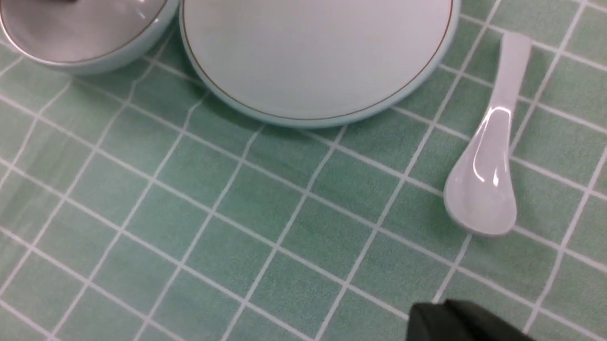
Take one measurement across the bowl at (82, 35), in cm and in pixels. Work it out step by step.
True span ≈ 10.8 cm
Edges: (7, 36), (160, 36)
Apparent span = 160 - 7 = 153 px
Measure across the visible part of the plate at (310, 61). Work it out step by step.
True span ≈ 16.0 cm
Edges: (192, 63), (438, 63)
Apparent span = 438 - 192 = 246 px
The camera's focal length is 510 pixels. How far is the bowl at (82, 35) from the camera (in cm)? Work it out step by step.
Depth = focal length · true span / apparent span = 510 · 10.8 / 153 = 36.0 cm
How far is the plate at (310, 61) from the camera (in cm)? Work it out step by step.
Depth = focal length · true span / apparent span = 510 · 16.0 / 246 = 33.2 cm
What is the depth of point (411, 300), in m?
0.298
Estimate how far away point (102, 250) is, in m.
0.332
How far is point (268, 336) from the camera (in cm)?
30.3
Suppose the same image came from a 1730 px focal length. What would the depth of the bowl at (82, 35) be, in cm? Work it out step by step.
Depth = focal length · true span / apparent span = 1730 · 10.8 / 153 = 122.1 cm
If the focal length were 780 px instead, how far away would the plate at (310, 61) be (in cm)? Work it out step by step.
Depth = focal length · true span / apparent span = 780 · 16.0 / 246 = 50.7 cm
